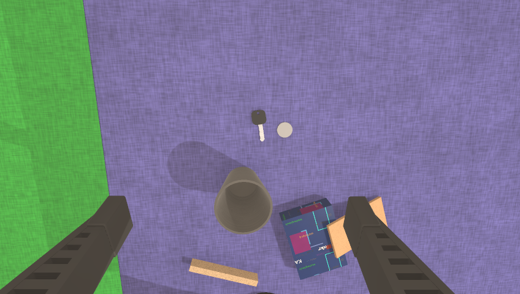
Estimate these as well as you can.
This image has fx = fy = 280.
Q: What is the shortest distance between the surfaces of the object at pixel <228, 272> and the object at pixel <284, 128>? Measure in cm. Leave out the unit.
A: 25
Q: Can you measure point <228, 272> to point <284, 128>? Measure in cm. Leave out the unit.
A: 27
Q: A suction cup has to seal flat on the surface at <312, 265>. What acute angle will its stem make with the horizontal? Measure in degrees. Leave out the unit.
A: 90
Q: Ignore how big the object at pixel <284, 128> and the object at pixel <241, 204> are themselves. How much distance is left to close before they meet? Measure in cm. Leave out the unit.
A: 7
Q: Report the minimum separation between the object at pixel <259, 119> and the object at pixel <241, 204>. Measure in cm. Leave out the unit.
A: 5
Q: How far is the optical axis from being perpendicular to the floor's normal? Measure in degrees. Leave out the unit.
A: 77
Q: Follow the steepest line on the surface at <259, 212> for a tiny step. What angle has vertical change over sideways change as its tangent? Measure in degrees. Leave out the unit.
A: 83
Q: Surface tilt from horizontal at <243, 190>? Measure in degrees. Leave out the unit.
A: 0
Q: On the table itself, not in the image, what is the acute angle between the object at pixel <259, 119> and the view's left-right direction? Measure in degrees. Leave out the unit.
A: 82
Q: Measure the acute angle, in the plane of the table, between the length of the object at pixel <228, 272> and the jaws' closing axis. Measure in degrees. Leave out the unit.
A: 18
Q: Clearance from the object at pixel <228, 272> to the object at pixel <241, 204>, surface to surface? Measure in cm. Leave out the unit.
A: 13
